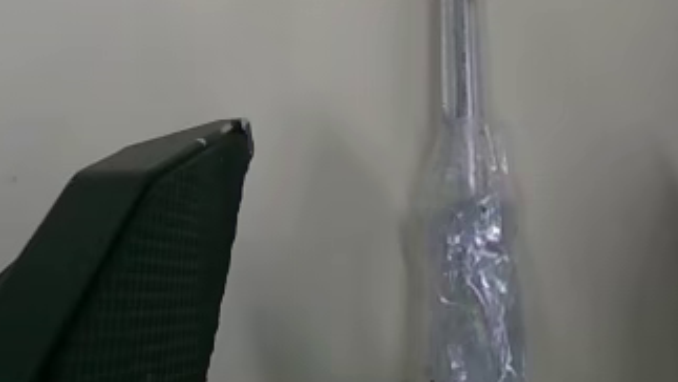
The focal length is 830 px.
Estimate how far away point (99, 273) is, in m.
0.06
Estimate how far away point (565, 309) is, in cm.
12.2
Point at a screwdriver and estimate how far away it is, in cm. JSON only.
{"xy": [473, 370], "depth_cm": 11.4}
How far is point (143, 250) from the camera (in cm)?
7.0
